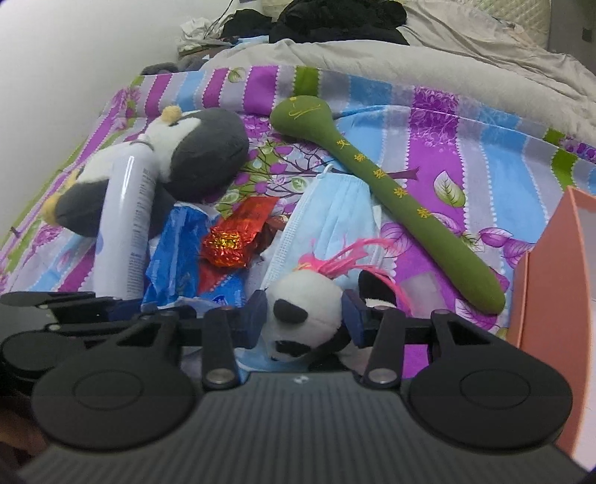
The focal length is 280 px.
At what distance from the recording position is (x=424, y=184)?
12.08 inches

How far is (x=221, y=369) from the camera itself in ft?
0.213

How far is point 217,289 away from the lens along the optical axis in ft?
0.793

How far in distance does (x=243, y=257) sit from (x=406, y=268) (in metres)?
0.154

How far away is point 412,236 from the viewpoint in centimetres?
27.1

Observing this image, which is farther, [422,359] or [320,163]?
[320,163]

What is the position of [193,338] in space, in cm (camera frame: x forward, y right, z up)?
(9.4, -4.1, -4.0)

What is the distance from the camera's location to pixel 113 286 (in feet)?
0.726

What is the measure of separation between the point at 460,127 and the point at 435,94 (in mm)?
71

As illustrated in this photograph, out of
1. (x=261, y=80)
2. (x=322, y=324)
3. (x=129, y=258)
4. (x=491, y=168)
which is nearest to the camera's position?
(x=322, y=324)

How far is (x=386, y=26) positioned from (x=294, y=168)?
0.644m

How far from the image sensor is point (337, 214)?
0.261 metres

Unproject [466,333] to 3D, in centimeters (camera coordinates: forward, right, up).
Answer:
(8.0, 5.8, -3.5)

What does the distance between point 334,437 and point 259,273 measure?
222mm

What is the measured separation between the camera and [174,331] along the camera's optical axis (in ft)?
0.280

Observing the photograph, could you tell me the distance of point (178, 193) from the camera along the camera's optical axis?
0.320m

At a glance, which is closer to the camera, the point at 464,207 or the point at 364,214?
the point at 364,214

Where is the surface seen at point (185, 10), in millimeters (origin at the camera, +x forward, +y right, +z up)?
(1250, -764, 1461)

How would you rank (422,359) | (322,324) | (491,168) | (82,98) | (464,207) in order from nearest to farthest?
1. (322,324)
2. (422,359)
3. (464,207)
4. (491,168)
5. (82,98)

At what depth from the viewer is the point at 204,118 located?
1.060 feet

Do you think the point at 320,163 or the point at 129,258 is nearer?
the point at 129,258

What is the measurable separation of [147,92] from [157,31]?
3.464ft

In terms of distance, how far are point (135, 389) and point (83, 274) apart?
0.372 metres
